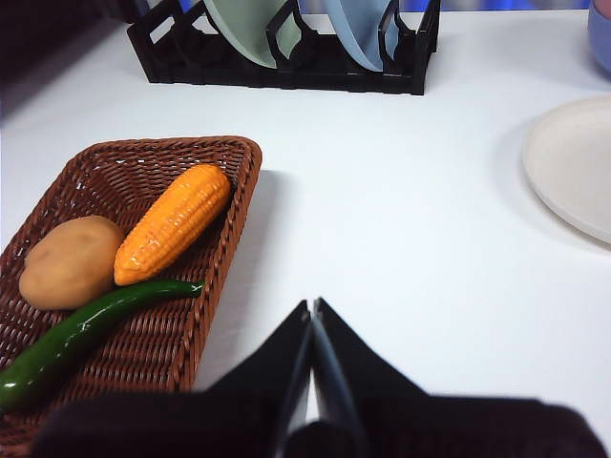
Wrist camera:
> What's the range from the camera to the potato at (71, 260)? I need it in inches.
12.3 in
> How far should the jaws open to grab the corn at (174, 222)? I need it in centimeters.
4.3 cm
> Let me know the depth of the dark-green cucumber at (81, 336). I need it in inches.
12.0 in
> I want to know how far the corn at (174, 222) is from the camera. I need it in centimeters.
34.2 cm
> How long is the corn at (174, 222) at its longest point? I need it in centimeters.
12.8 cm
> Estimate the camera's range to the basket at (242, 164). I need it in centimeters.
37.4 cm
